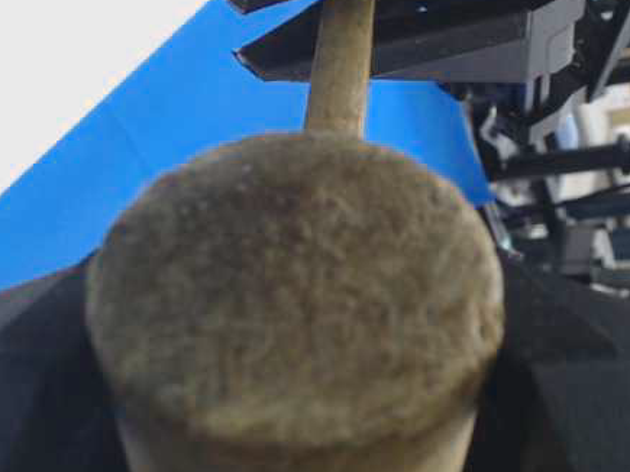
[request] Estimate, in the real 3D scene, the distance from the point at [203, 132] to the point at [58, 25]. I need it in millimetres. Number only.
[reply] 106
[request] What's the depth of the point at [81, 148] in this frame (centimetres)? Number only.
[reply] 40
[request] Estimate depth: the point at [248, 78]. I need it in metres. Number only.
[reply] 0.51
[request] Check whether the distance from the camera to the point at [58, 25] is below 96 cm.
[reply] yes
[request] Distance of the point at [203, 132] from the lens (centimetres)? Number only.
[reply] 47
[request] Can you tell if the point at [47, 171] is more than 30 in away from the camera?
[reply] no
